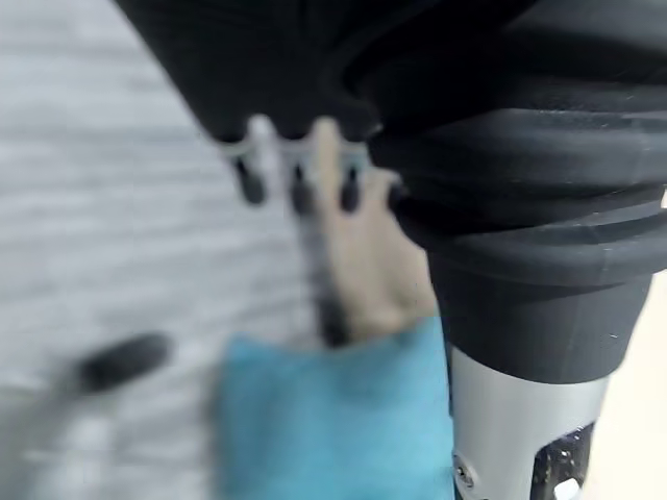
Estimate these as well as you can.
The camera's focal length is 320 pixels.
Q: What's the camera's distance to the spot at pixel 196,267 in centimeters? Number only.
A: 59.4
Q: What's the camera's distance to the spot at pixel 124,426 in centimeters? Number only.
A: 49.2
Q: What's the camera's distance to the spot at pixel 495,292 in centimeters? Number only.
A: 8.4
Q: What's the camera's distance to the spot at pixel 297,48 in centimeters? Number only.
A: 7.0
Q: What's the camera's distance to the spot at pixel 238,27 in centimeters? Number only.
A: 6.4
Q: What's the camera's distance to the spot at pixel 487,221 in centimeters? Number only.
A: 7.3
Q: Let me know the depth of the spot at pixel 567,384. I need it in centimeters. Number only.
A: 8.9
